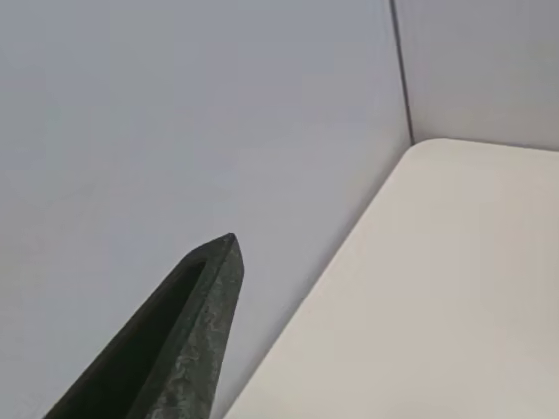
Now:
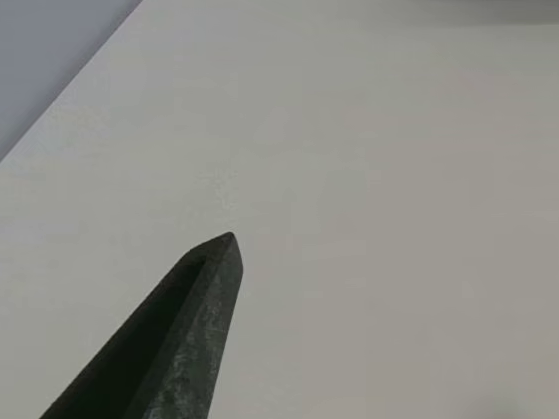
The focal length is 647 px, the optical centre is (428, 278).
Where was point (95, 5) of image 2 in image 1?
[305, 258]
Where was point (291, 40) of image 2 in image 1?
[481, 345]
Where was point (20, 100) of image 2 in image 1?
[220, 390]
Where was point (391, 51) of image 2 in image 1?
out of view
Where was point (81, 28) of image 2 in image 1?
[288, 288]
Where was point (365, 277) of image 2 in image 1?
out of view
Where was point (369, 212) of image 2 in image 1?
out of view
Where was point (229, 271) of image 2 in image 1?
on the gripper
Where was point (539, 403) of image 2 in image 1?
out of view
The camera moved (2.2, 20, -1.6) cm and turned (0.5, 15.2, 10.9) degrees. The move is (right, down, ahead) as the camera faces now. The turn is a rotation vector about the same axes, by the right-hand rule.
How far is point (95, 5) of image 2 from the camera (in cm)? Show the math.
In image 1: (305, 258)
Lens distortion: small
With the camera's turn undone = (305, 258) rotated by (-0.5, -15.2, -10.9) degrees = (113, 305)
Disparity in y = 305 - 5 = 300 px
Pixels from centre = 305 - 278 = 27 px
Depth = (focal length × move down - pixels from centre × move ahead) / disparity = (647 × 20 - 27 × (-1.6)) / 300 = (12940 - (-43.2)) / 300 = 12983.2 / 300 = 43.3 cm
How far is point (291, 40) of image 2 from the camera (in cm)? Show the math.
In image 1: (481, 345)
Lens distortion: small
With the camera's turn undone = (481, 345) rotated by (-0.5, -15.2, -10.9) degrees = (321, 357)
Disparity in y = 357 - 40 = 317 px
Pixels from centre = 357 - 278 = 79 px
Depth = (focal length × move down - pixels from centre × move ahead) / disparity = (647 × 20 - 79 × (-1.6)) / 317 = (12940 - (-126.4)) / 317 = 13066.4 / 317 = 41.2 cm
